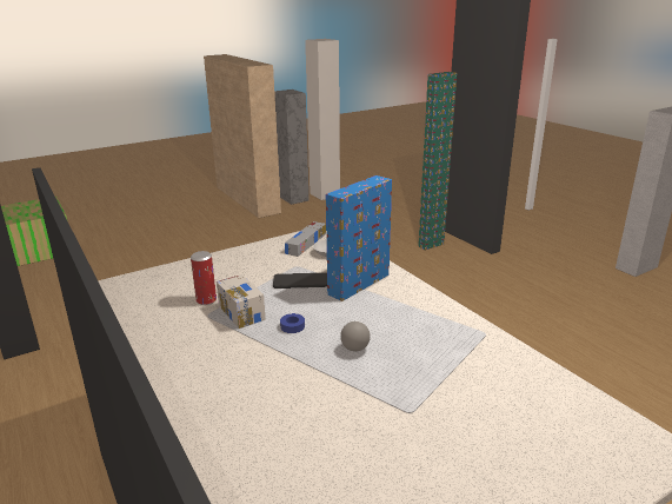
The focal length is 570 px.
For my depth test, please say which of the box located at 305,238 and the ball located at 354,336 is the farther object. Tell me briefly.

That's the box.

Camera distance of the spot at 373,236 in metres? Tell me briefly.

That's 1.50 m.

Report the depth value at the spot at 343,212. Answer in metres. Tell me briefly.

That's 1.37 m.

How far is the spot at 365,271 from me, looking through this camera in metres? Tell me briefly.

Looks like 1.51 m.

